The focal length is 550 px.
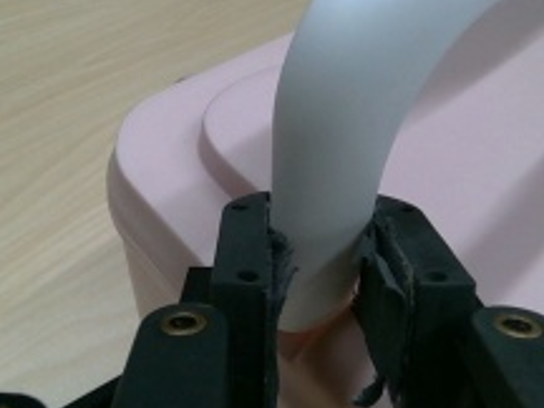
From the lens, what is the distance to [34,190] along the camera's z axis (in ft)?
1.01

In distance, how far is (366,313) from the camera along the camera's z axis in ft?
0.31

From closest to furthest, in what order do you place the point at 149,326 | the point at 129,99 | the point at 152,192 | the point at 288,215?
the point at 149,326
the point at 288,215
the point at 152,192
the point at 129,99

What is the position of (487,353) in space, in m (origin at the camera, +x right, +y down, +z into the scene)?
(0.026, 0.018, 0.066)

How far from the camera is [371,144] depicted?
0.272 feet

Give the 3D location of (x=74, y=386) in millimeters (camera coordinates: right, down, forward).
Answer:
(-89, 82, 244)

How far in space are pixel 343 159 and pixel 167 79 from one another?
319 mm

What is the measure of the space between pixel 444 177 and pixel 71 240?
0.703 ft

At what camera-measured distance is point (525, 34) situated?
0.625 feet

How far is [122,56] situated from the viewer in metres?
0.39

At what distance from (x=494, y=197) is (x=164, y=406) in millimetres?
108

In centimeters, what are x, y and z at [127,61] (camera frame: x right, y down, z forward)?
(-10.2, -10.0, 38.8)

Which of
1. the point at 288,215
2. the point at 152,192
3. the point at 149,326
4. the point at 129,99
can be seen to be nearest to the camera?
the point at 149,326

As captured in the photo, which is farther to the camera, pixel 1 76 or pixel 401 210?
pixel 1 76

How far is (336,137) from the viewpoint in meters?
0.08

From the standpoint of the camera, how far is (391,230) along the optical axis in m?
0.09

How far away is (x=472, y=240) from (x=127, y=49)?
0.33 m

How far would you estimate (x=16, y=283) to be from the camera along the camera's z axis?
27.2 centimetres

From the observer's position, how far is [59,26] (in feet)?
1.33

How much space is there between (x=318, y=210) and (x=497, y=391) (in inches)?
1.51

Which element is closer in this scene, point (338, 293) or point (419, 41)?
point (419, 41)

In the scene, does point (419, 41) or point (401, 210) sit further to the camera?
point (401, 210)
